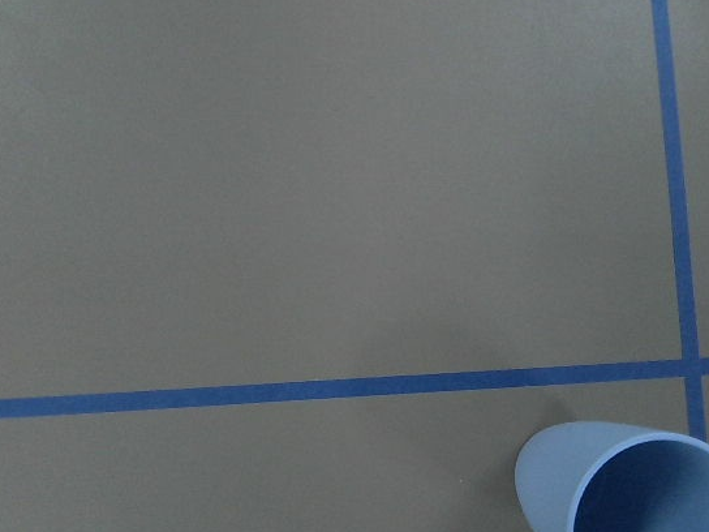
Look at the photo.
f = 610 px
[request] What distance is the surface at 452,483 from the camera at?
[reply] 32.8 cm.
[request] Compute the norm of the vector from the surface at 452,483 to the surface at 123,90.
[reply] 28.2 cm.
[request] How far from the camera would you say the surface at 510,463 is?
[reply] 33.1 cm.
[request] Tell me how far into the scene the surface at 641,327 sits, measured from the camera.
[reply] 34.1 cm.
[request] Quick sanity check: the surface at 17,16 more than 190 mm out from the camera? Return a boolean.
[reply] True
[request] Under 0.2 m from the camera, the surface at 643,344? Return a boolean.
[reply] False
